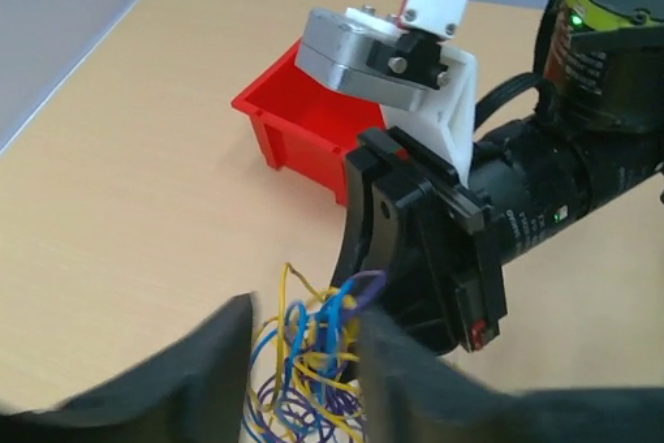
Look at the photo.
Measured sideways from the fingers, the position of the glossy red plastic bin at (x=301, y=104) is 0.017 metres to the left.
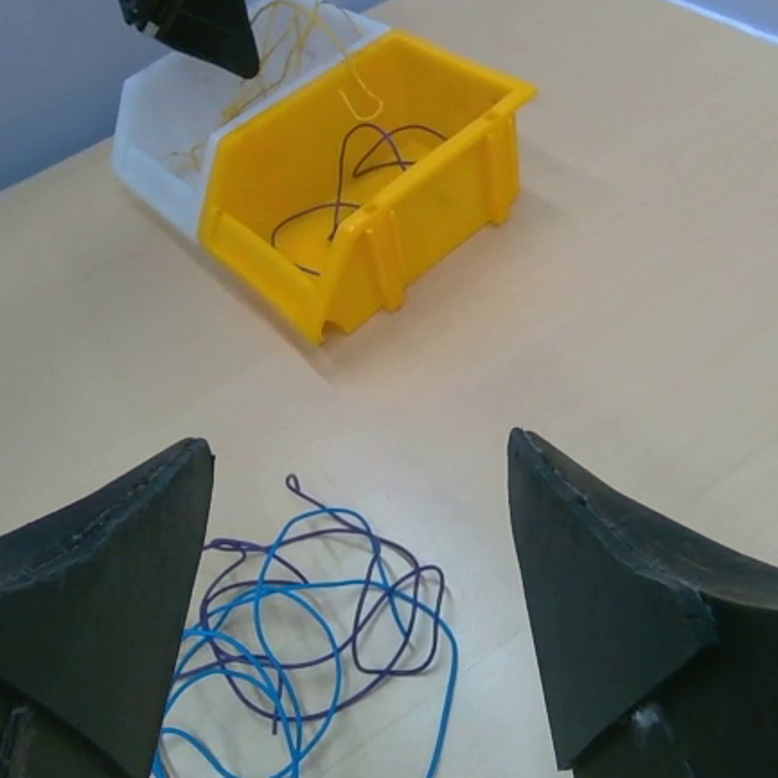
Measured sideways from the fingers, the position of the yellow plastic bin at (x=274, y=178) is 0.059 metres to the left.
